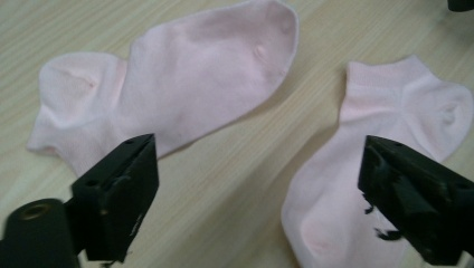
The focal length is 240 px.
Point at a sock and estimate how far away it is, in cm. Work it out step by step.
Pixel: (206, 68)
Edge pixels: (32, 130), (295, 48)
Size in the image = √((295 - 32)² + (130 - 48)²) = 275 px
Actual size ≈ 18.6 cm
Depth = focal length × actual size / size in the image = 240 × 18.6 / 275 = 16.2 cm
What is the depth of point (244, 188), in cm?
15.7
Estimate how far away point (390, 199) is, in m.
0.079
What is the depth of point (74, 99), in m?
0.168
